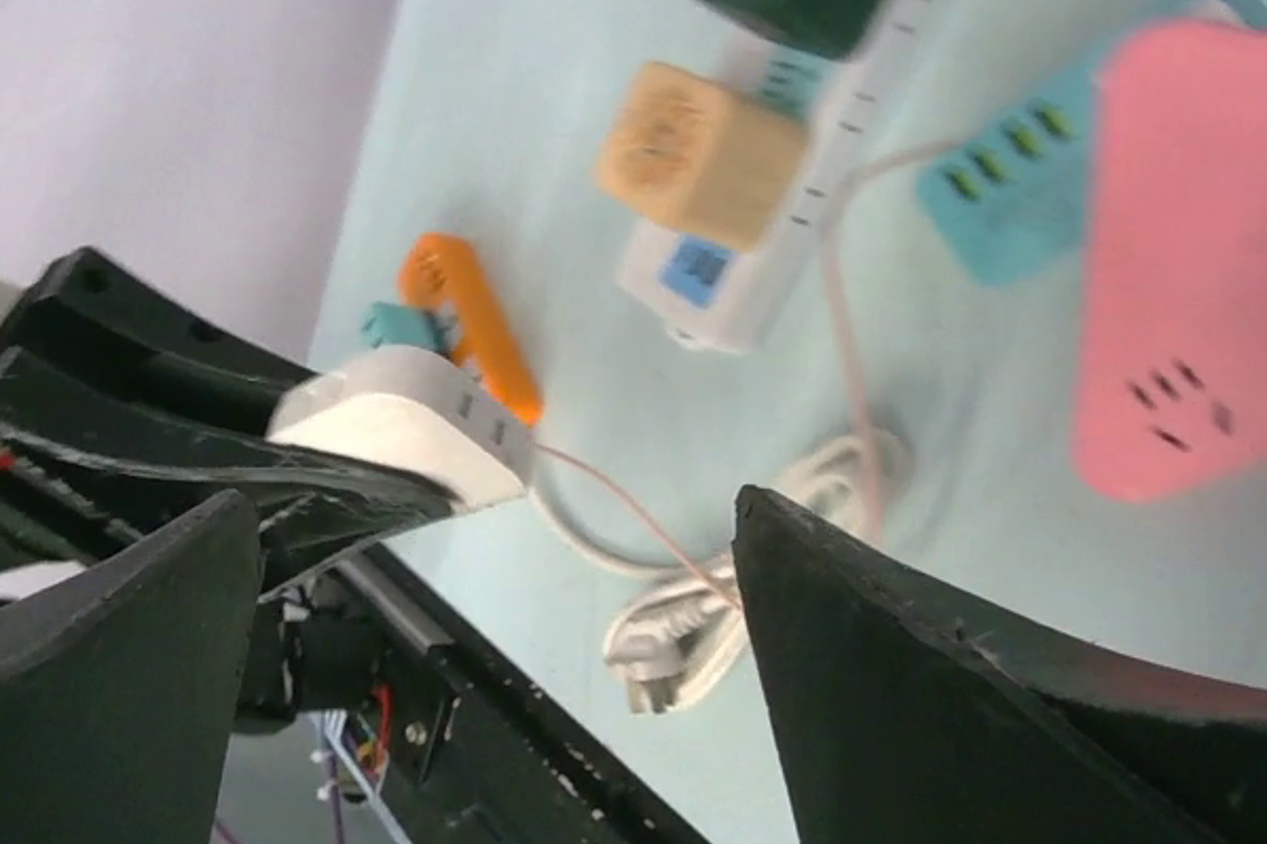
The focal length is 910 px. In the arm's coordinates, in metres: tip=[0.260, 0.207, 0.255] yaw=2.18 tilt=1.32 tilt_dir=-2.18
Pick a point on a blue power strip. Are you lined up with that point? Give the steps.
Blue power strip: pixel (1005, 189)
Spot straight below the gripper: (1115, 574)
Gap right in the image ≈ 0.001 m
Gap up in the image ≈ 0.122 m
Image right, in the arm's axes = (cos(yaw), sin(yaw)) = (cos(2.18), sin(2.18)) = (-0.572, 0.820)
Image up, in the arm's axes = (-sin(yaw), cos(yaw)) = (-0.820, -0.572)
Move = gap right × image right + gap up × image up = 0.001 × (-0.572, 0.820) + 0.122 × (-0.820, -0.572) = (-0.101, -0.069) m
Goal = tip + move = (0.260, 0.207) + (-0.101, -0.069) = (0.159, 0.138) m
Length of the move = √((-0.101)² + (-0.069)²) = 0.122 m
Lined up (within 0.02 m)? 0.122 ≥ 0.02, so no
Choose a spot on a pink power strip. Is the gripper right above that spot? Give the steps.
Pink power strip: pixel (1236, 295)
Spot straight below the gripper: (1115, 574)
Gap right in the image ≈ 0.056 m
Gap up in the image ≈ 0.068 m
Image right, in the arm's axes = (cos(yaw), sin(yaw)) = (cos(2.18), sin(2.18)) = (-0.572, 0.820)
Image up, in the arm's axes = (-sin(yaw), cos(yaw)) = (-0.820, -0.572)
Move = gap right × image right + gap up × image up = 0.056 × (-0.572, 0.820) + 0.068 × (-0.820, -0.572) = (-0.088, 0.007) m
Goal = tip + move = (0.260, 0.207) + (-0.088, 0.007) = (0.172, 0.214) m
Length of the move = √((-0.088)² + 0.007²) = 0.088 m
Lined up (within 0.02 m)? 0.088 ≥ 0.02, so no
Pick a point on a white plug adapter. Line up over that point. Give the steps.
White plug adapter: pixel (402, 413)
Spot straight below the gripper: (1115, 574)
Gap right in the image ≈ -0.069 m
Gap up in the image ≈ 0.034 m
Image right, in the arm's axes = (cos(yaw), sin(yaw)) = (cos(2.18), sin(2.18)) = (-0.572, 0.820)
Image up, in the arm's axes = (-sin(yaw), cos(yaw)) = (-0.820, -0.572)
Move = gap right × image right + gap up × image up = -0.069 × (-0.572, 0.820) + 0.034 × (-0.820, -0.572) = (0.012, -0.076) m
Goal = tip + move = (0.260, 0.207) + (0.012, -0.076) = (0.272, 0.131) m
Length of the move = √(0.012² + (-0.076)²) = 0.077 m
Lined up before moving (within 0.02 m)? 0.077 ≥ 0.02, so no
